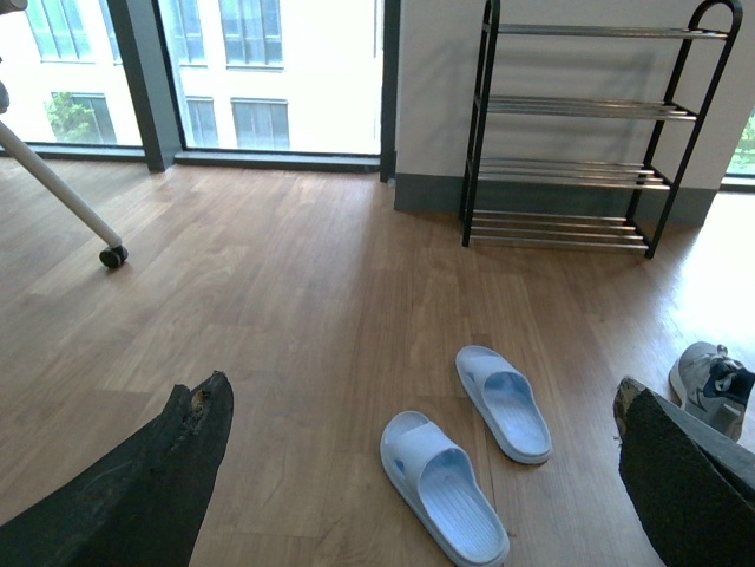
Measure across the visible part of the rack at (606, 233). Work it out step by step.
Actual size ≈ 51.6 cm
Edge pixels: (472, 115), (701, 129)
Size in the image = √((701 - 472)² + (129 - 115)²) = 229 px
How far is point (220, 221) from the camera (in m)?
1.390
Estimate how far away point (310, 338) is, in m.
0.913
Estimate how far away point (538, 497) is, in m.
0.641
